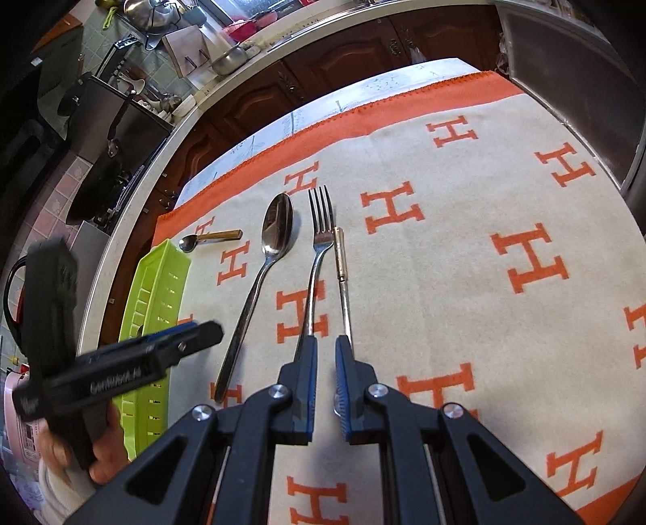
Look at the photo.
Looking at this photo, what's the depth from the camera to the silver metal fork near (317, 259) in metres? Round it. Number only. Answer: 0.20
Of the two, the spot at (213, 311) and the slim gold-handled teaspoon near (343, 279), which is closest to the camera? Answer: slim gold-handled teaspoon near (343, 279)
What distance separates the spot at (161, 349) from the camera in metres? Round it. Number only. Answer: 0.13
